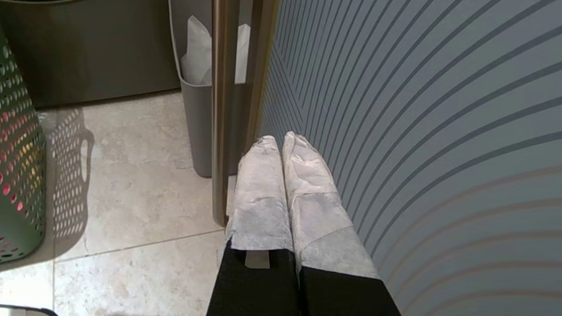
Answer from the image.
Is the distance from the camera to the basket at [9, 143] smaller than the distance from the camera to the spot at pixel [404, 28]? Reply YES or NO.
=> NO
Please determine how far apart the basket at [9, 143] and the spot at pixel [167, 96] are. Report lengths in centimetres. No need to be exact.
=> roughly 42 cm
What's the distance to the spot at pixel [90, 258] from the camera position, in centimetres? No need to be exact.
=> It's 70 cm away.
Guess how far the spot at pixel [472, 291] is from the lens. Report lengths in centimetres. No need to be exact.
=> I'd say 21 cm.
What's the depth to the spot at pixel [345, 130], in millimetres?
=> 310 mm from the camera.
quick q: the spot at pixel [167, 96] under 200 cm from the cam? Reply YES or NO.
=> YES
